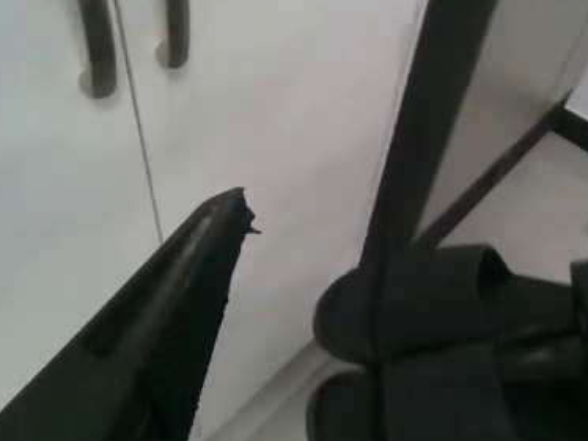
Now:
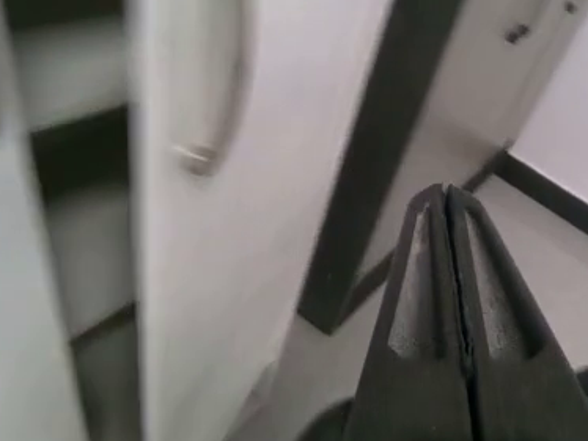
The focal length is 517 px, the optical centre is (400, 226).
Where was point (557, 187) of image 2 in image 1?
out of view
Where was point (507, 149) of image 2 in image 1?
[563, 104]
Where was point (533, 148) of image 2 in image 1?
out of view
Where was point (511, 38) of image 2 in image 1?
out of view
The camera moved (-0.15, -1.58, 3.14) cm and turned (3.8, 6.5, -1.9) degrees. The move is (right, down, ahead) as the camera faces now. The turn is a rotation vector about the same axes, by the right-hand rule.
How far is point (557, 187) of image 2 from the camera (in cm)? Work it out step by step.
In image 1: out of view, so can't triangulate
Estimated depth ≈ 131.2 cm
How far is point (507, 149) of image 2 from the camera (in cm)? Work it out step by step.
In image 1: (563, 104)
Lens distortion: small
Corrected for the turn = (563, 104) rotated by (-3.8, -6.5, 1.9) degrees = (502, 147)
Parallax in x = 502 - 507 = -5 px, too small to triangulate
Estimated depth ≈ 132.9 cm
